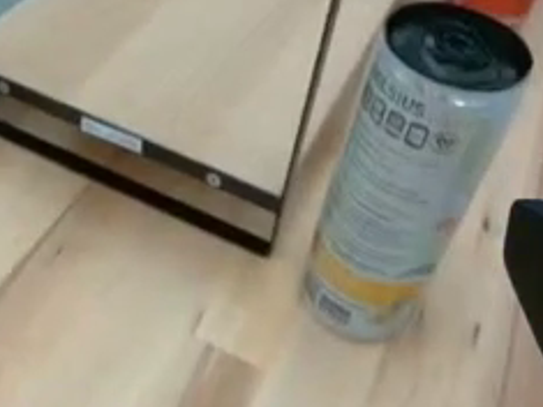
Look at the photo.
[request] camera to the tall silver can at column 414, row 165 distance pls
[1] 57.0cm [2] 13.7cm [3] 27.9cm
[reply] [3]
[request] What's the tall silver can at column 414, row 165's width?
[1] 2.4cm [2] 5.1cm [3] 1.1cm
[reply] [2]
